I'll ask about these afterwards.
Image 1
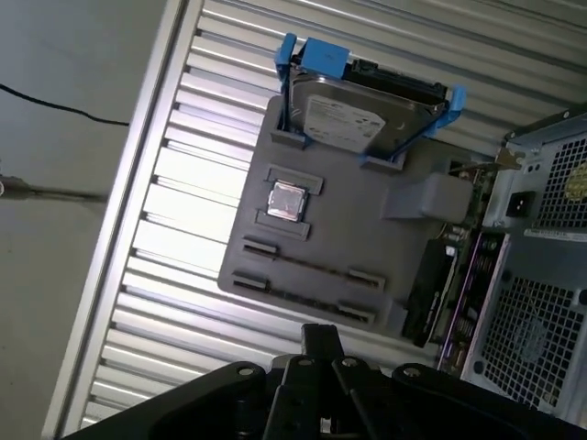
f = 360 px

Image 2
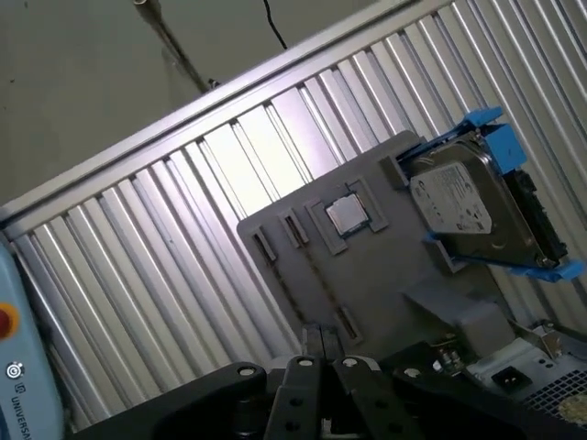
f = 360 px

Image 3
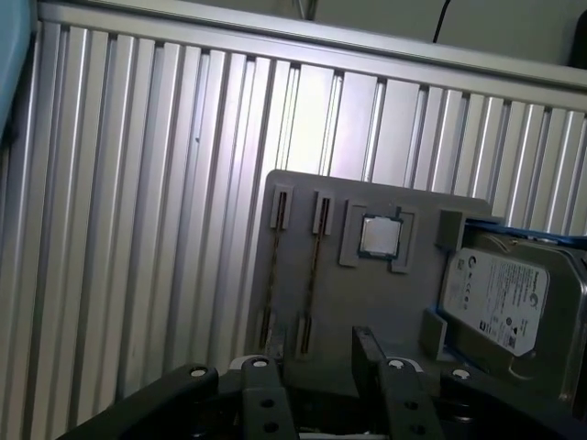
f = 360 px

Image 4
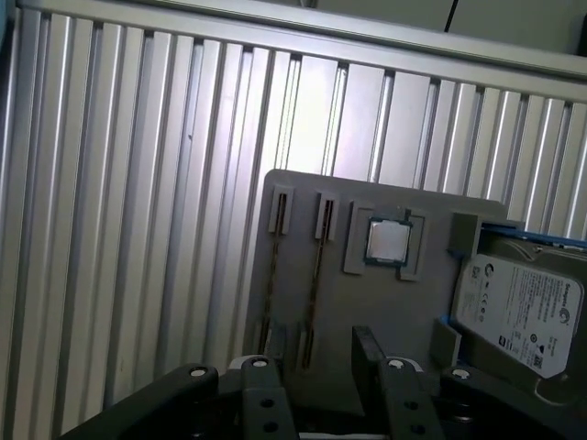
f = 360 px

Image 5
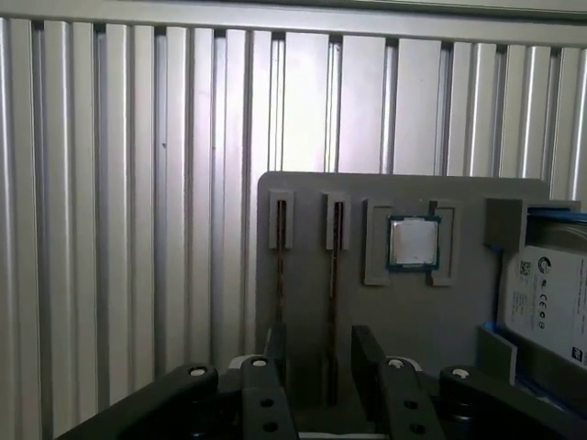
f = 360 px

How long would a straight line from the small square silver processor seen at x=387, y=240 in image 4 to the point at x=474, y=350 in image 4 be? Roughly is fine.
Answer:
About 10cm, straight-line.
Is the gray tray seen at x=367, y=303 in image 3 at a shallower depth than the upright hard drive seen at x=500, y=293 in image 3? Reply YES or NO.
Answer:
NO.
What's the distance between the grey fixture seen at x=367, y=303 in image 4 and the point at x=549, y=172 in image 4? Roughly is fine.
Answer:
About 20cm, straight-line.
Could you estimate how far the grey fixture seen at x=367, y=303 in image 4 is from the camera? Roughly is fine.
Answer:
It's 30cm away.
